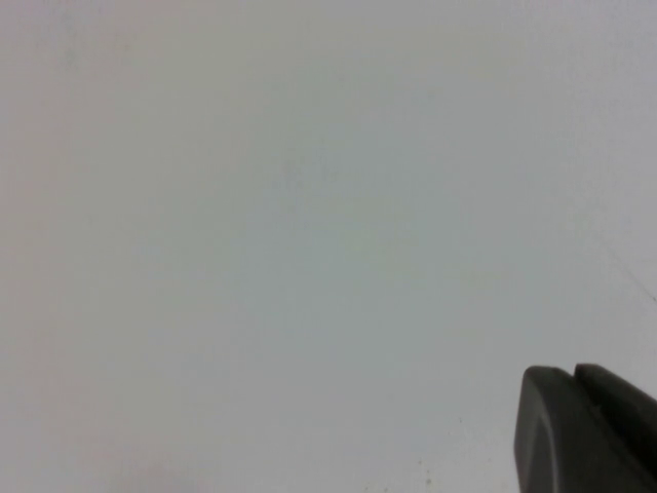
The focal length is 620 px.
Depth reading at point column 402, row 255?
53.9 centimeters.
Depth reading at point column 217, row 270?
53.8 centimeters.
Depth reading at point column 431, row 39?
48.4 centimeters.
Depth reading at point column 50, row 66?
49.2 centimeters.
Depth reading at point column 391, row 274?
54.4 centimeters.
